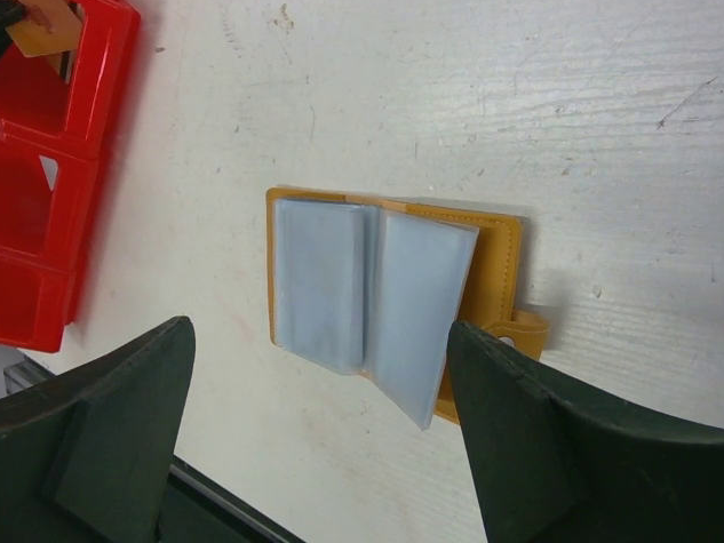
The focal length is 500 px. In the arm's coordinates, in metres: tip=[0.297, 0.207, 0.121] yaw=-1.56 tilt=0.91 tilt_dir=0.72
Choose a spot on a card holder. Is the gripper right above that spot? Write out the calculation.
Card holder: at (324, 239)
Where the gripper would land: (462, 269)
Gap right in the picture: about -0.084 m
Gap up in the picture: about 0.004 m
Picture right, in the arm's axes = (cos(yaw), sin(yaw)) = (cos(-1.56), sin(-1.56)) = (0.011, -1.000)
Picture up, in the arm's axes = (-sin(yaw), cos(yaw)) = (1.000, 0.011)
Move = gap right * picture right + gap up * picture up = -0.084 * (0.011, -1.000) + 0.004 * (1.000, 0.011) = (0.003, 0.084) m
New position = tip + move = (0.297, 0.207) + (0.003, 0.084) = (0.300, 0.291) m
Length of the move = sqrt(0.003^2 + 0.084^2) = 0.084 m
Lined up (within 0.02 m)? 0.084 >= 0.02, so no
